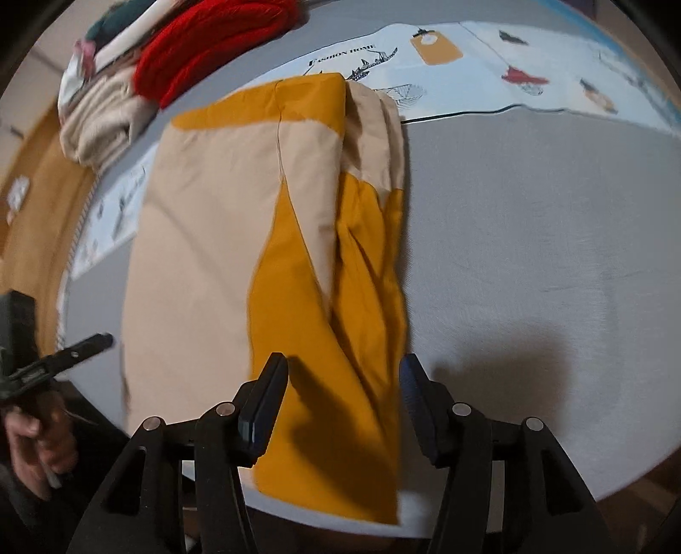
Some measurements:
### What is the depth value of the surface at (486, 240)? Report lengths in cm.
It's 17.2 centimeters away.

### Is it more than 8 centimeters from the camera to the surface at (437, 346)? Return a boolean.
true

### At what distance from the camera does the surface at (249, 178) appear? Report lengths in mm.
182 millimeters.

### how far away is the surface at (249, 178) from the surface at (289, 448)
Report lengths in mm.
184 millimeters or so.

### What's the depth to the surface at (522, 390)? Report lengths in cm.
About 13.8 centimeters from the camera.

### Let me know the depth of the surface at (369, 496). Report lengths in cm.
9.8 centimeters from the camera.

